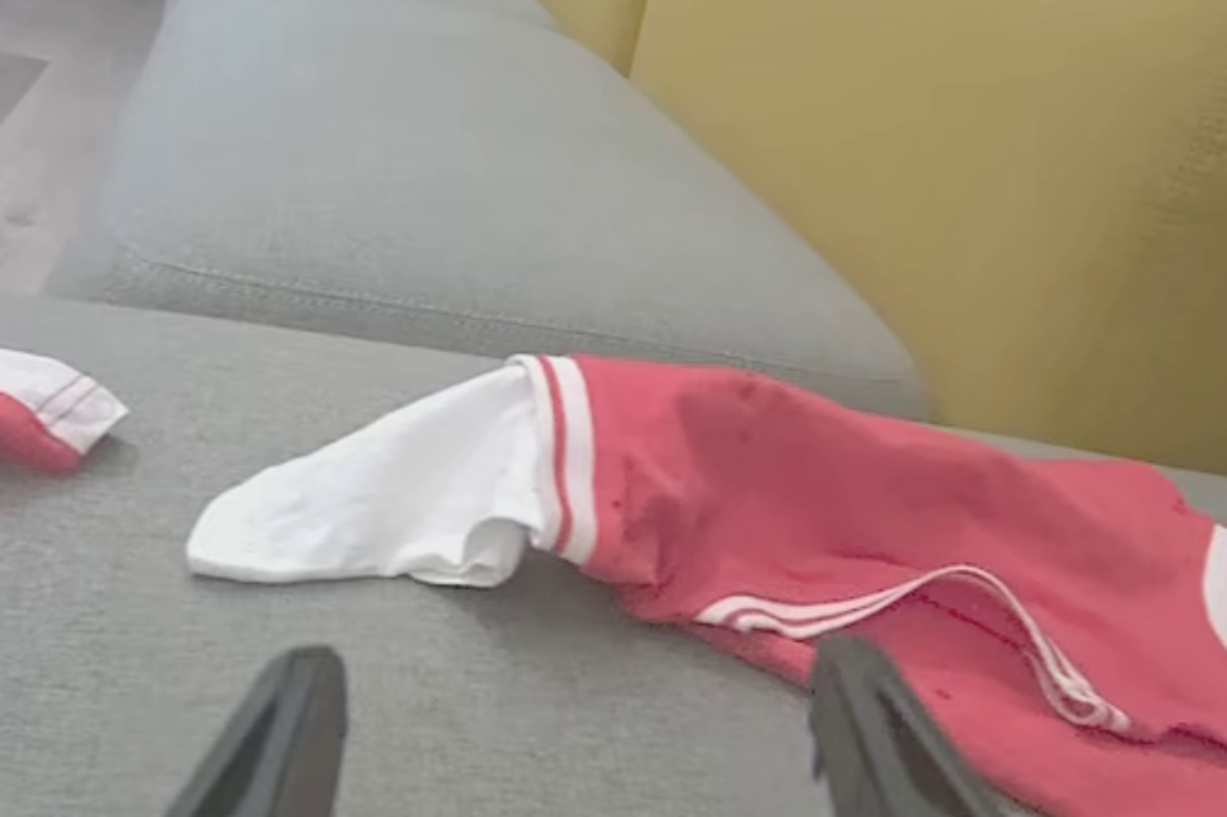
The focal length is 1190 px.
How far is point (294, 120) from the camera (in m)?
0.842
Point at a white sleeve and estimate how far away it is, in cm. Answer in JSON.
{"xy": [413, 503], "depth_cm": 34.4}
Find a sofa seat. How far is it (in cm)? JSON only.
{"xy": [403, 175], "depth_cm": 77.5}
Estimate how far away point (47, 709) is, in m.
0.272
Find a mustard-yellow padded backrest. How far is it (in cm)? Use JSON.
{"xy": [1145, 103], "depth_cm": 70.3}
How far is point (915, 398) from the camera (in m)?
0.799
